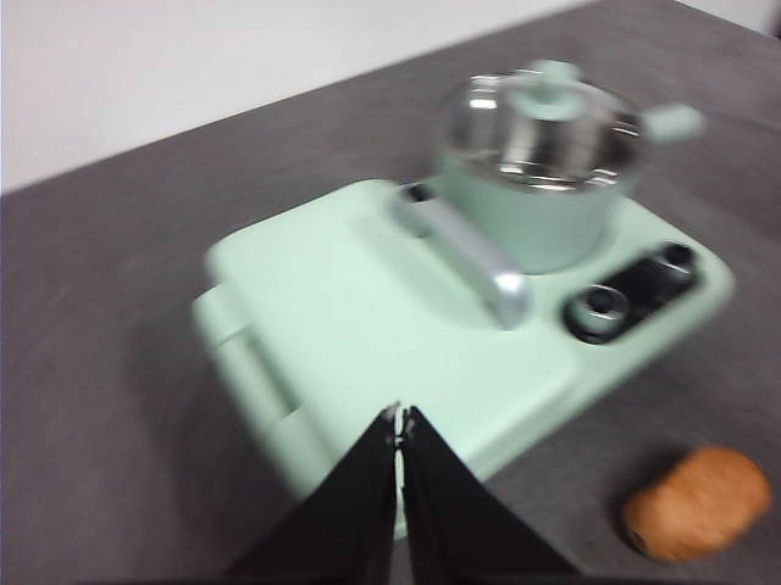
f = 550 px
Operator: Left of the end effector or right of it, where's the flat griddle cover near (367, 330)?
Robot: left
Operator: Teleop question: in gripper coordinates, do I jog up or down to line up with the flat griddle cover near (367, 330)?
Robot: down
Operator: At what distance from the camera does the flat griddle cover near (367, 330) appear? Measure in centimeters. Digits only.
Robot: 37.1
